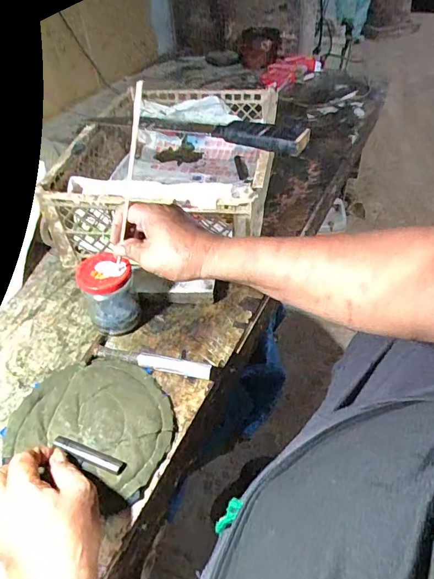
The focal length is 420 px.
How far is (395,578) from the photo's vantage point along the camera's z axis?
0.664ft

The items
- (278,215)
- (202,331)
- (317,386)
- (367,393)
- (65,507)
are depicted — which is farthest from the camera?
(317,386)

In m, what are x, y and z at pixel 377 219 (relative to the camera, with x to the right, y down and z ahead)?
(0.608, -0.266, 1.575)

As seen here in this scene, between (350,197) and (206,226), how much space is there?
1.11 meters

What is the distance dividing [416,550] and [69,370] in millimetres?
410

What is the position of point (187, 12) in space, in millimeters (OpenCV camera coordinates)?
(-88, -822, 1240)

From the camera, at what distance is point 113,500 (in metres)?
0.40

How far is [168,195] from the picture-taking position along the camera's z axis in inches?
22.55

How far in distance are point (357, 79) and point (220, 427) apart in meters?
1.00

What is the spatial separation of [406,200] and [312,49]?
0.65m

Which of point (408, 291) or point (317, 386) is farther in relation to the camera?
point (317, 386)

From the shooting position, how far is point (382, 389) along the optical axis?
486 millimetres

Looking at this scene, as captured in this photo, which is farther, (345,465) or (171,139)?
(171,139)

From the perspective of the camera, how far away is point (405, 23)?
6.986ft

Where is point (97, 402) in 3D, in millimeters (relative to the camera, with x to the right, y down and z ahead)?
(-135, 127, 470)

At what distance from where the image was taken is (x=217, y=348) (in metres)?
0.53

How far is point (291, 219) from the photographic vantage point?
0.71 meters

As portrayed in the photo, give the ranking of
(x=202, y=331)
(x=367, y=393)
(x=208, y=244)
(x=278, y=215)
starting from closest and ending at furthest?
(x=208, y=244) < (x=367, y=393) < (x=202, y=331) < (x=278, y=215)

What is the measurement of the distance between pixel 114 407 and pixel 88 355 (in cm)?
8.1

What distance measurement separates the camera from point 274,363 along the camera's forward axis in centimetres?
91.8

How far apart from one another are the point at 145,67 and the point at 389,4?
157.6 centimetres

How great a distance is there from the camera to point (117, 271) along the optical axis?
0.50 metres

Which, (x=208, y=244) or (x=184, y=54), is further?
(x=184, y=54)
